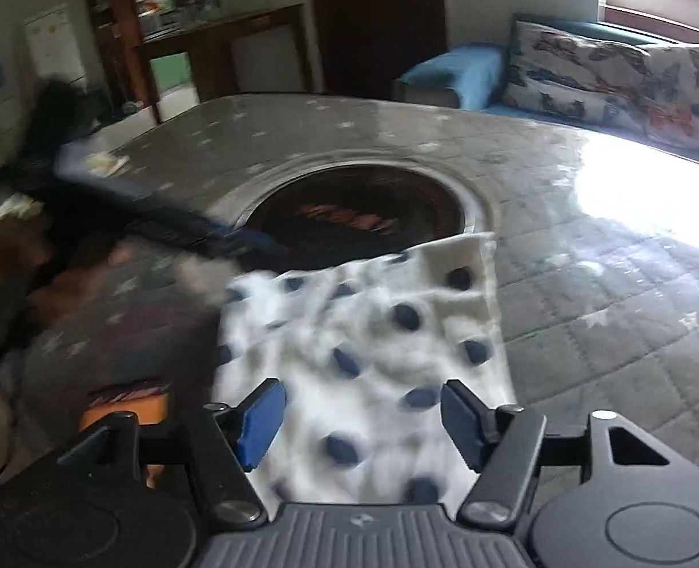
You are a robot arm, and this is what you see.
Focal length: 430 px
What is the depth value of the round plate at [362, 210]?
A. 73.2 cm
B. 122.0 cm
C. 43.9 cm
C. 43.9 cm
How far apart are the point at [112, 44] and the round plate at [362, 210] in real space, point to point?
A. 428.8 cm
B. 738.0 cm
A. 428.8 cm
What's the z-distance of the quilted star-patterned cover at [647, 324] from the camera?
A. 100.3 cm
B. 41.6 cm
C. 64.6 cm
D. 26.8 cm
D. 26.8 cm
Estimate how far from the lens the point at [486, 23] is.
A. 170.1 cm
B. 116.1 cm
A. 170.1 cm
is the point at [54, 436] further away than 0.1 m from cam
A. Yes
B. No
A. Yes
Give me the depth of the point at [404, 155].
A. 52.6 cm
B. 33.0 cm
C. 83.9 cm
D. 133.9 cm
A. 52.6 cm
